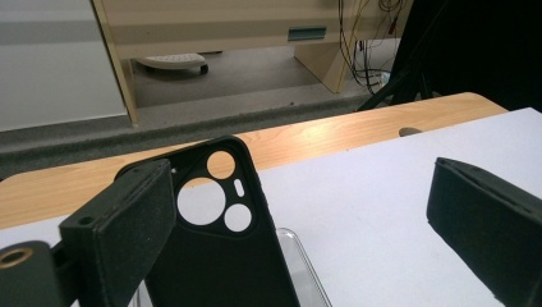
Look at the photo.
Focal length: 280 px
1. camera to pixel (265, 215) distance pls
[A] 2.8 centimetres
[B] 5.2 centimetres
[C] 17.5 centimetres
[D] 9.5 centimetres
C
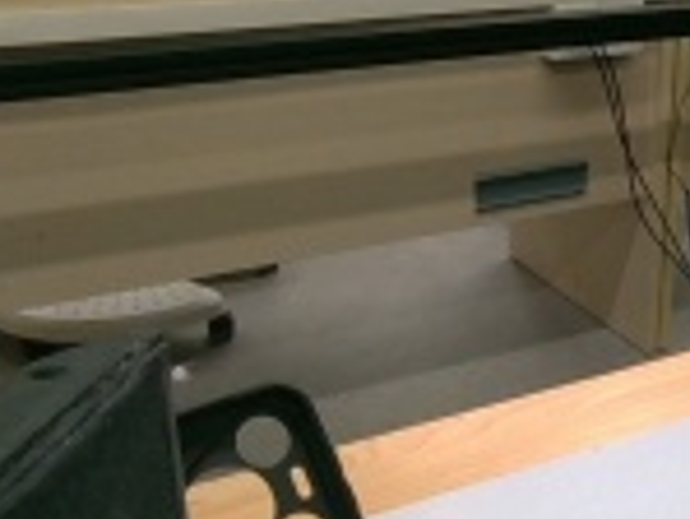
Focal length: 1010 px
2. camera to pixel (520, 382) distance pls
[A] 89.6 centimetres
[B] 183.8 centimetres
[C] 376.9 centimetres
[D] 772.9 centimetres
B
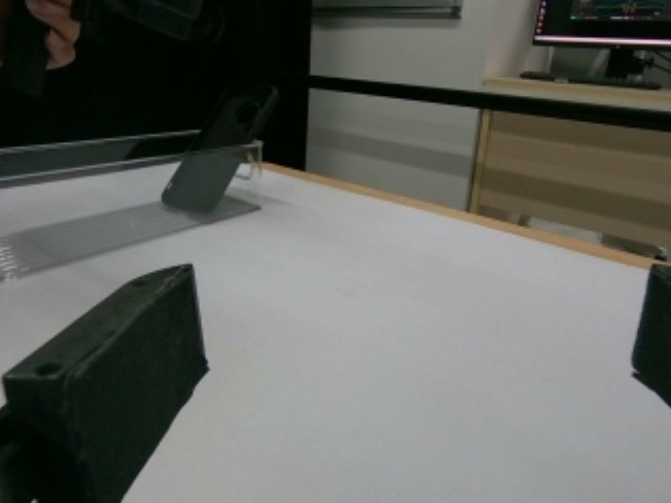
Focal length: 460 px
3. camera to pixel (311, 187) distance pls
[A] 36.0 centimetres
[B] 176.3 centimetres
[C] 103.8 centimetres
[D] 61.1 centimetres
D
